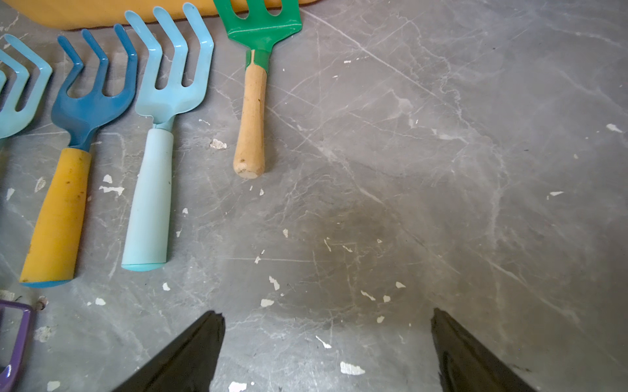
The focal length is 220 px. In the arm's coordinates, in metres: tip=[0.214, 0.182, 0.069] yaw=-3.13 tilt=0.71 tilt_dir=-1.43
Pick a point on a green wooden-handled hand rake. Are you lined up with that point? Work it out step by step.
Green wooden-handled hand rake: at (258, 31)
Where the gripper would land if lowered vertically: (329, 294)
Gap right in the picture ≈ -0.067 m
Gap up in the picture ≈ 0.221 m
Picture right, in the arm's axes = (cos(yaw), sin(yaw)) = (cos(-3.13), sin(-3.13)) = (-1.000, -0.012)
Picture up, in the arm's axes = (-sin(yaw), cos(yaw)) = (0.012, -1.000)
Move = gap right * picture right + gap up * picture up = -0.067 * (-1.000, -0.012) + 0.221 * (0.012, -1.000) = (0.070, -0.220) m
Target = tip + move = (0.214, 0.182) + (0.070, -0.220) = (0.284, -0.038) m
Distance to move = sqrt(0.070^2 + (-0.220)^2) = 0.231 m
Lined up (within 0.02 m)? 0.231 >= 0.02, so no
